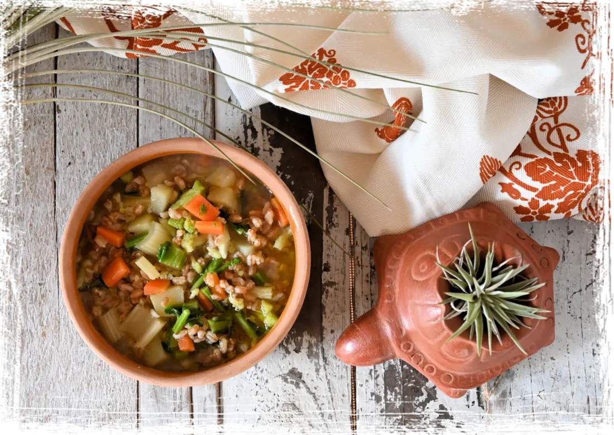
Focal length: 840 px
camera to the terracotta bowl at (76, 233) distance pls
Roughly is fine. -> roughly 55 cm
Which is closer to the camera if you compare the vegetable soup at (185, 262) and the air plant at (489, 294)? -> the air plant
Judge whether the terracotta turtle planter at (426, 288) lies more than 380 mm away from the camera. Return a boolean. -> true
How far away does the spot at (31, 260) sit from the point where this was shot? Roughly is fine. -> roughly 60 cm
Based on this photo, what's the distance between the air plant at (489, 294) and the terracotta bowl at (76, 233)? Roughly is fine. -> roughly 27 cm
